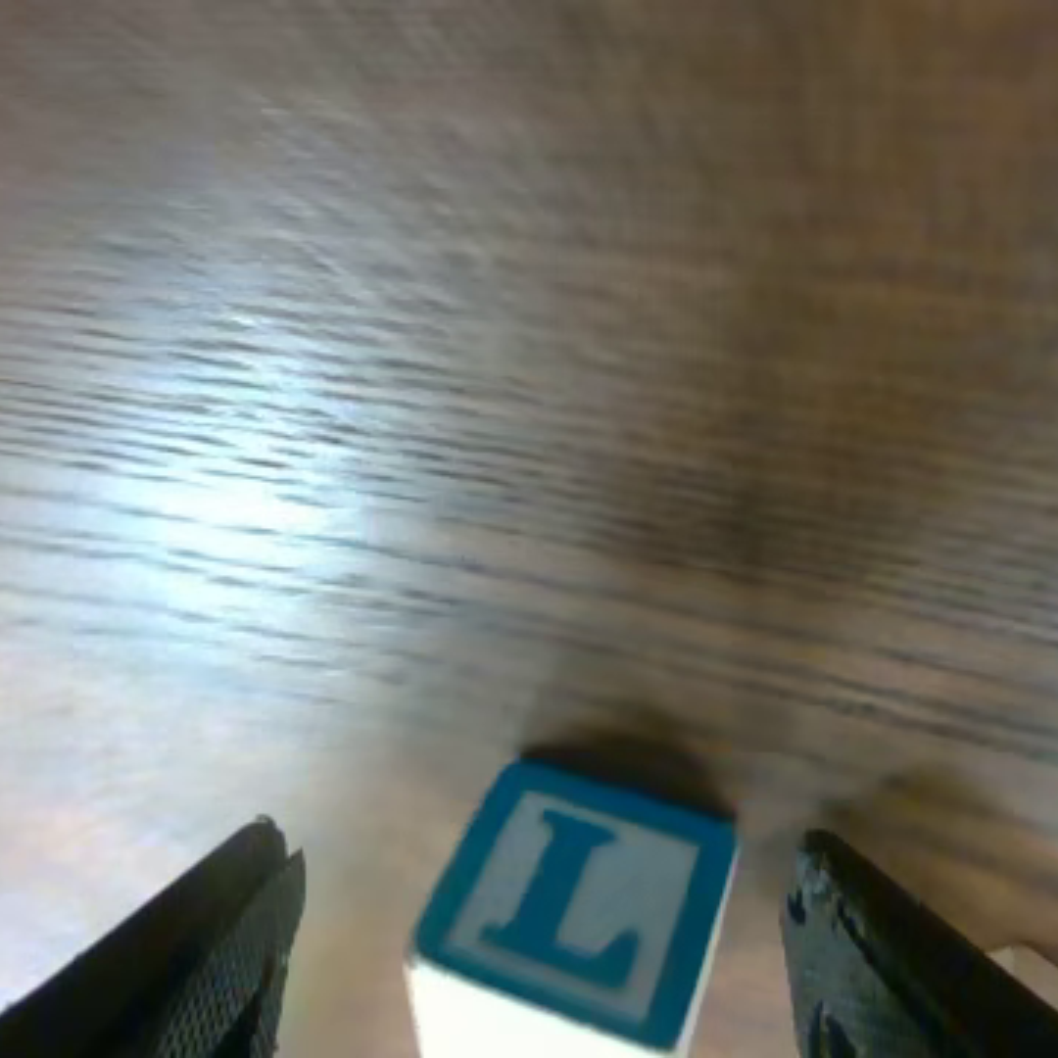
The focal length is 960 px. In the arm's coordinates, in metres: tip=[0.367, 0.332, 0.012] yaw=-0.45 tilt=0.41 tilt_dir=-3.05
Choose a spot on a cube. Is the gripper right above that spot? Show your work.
Cube: pixel (559, 956)
Where the gripper would land: (598, 726)
Offset right in the image ~ 0.003 m
Offset up in the image ~ -0.007 m
Image right, in the arm's axes = (cos(yaw), sin(yaw)) = (cos(-0.45), sin(-0.45)) = (0.900, -0.435)
Image up, in the arm's axes = (-sin(yaw), cos(yaw)) = (0.435, 0.900)
Move = offset right * image right + offset up * image up = 0.003 * (0.900, -0.435) + (-0.007) * (0.435, 0.900) = (0.000, -0.008) m
New position = tip + move = (0.367, 0.332) + (0.000, -0.008) = (0.367, 0.324) m
Distance to move = sqrt(0.000**2 + (-0.008)**2) = 0.008 m
Lined up (within 0.02 m)? 0.008 < 0.02, so yes
